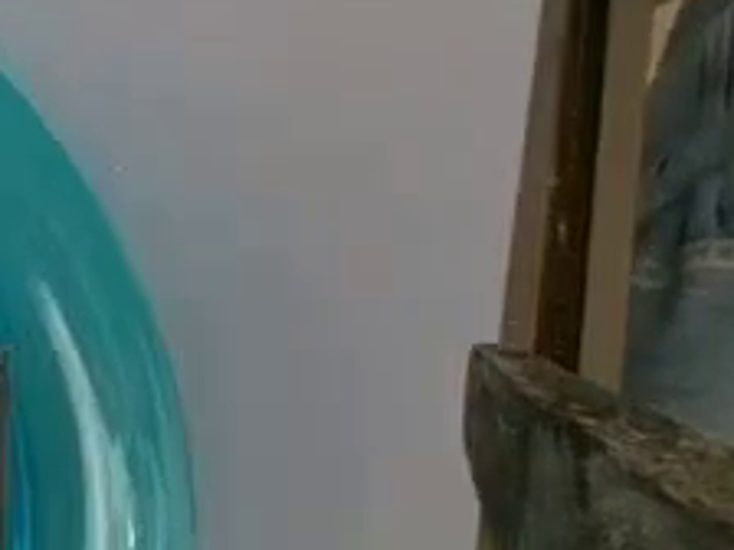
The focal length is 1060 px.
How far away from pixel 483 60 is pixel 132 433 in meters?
0.06

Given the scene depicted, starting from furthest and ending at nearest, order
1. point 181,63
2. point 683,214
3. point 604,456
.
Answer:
point 683,214, point 181,63, point 604,456

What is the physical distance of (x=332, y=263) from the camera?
13.5 centimetres

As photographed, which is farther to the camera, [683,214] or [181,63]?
[683,214]

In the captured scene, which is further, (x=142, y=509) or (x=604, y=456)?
(x=142, y=509)

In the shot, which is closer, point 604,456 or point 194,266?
point 604,456

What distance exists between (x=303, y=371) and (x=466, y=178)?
1.27 inches

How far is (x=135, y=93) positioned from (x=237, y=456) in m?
0.05

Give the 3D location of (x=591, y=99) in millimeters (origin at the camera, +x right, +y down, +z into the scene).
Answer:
(28, -23, 148)

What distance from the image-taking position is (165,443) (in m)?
0.13

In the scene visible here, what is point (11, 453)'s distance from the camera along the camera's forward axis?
125mm

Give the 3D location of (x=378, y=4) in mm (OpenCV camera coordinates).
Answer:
(1, -34, 133)

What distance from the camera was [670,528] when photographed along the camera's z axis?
7.8cm

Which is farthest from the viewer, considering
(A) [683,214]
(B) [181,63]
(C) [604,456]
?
(A) [683,214]

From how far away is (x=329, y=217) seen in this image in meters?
0.13

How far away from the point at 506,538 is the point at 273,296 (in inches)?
1.74

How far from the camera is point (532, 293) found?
0.479ft

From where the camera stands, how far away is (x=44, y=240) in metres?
0.12

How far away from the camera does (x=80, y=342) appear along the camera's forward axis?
0.13m

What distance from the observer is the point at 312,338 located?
0.443ft

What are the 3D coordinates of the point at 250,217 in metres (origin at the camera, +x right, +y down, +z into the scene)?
(-0.015, -0.007, 0.131)

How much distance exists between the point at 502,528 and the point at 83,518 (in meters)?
0.05
